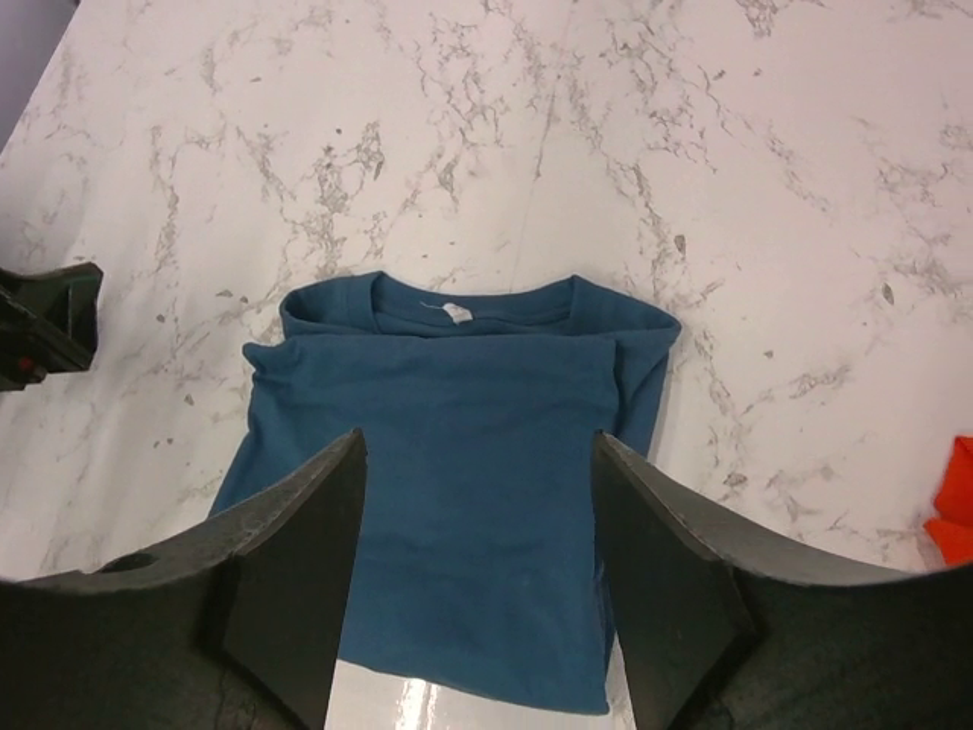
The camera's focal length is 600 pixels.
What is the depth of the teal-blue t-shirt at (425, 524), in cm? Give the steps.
Physical size ≈ 24.4 cm
Endpoints: (396, 675), (469, 295)
Size in pixels = √((469 − 396)² + (675 − 295)²) = 387 px
Distance from the camera = focal length × physical size ÷ size in pixels = 600 × 24.4 ÷ 387 = 37.8 cm
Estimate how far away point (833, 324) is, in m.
0.36
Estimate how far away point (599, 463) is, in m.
0.14
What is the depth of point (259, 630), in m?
0.08
